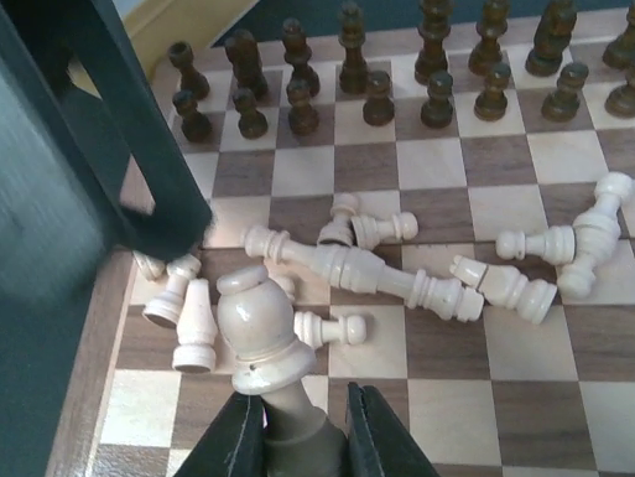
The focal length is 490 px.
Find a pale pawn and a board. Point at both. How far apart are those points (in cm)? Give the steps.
Pale pawn: pixel (505, 288), depth ≈ 18.1 cm
Board: pixel (555, 424), depth ≈ 17.0 cm
Offset across the image ≈ 4.9 cm
Depth offset = 18.1 - 17.0 = 1.1 cm
Distance = √(offset across the image² + depth offset²) = √(4.9² + 1.1²) = 5.0 cm
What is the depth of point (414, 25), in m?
0.315
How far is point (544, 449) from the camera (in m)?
0.167
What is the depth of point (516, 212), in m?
0.211
